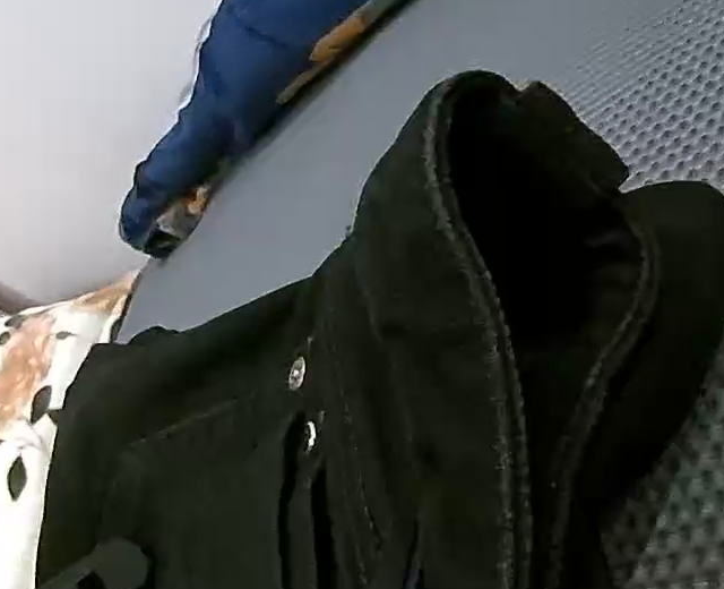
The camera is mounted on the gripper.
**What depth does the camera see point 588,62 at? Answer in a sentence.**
The camera's distance to point 588,62 comes out to 248 mm.

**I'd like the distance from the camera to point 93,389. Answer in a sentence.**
In this image, the depth of point 93,389 is roughly 253 mm.

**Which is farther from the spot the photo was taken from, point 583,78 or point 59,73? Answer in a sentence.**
Of the pair point 583,78 and point 59,73, the one farther out is point 59,73.

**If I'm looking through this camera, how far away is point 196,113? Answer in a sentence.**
The range from the camera to point 196,113 is 621 mm.

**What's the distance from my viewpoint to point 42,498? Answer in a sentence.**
By my estimate, point 42,498 is 732 mm from the camera.

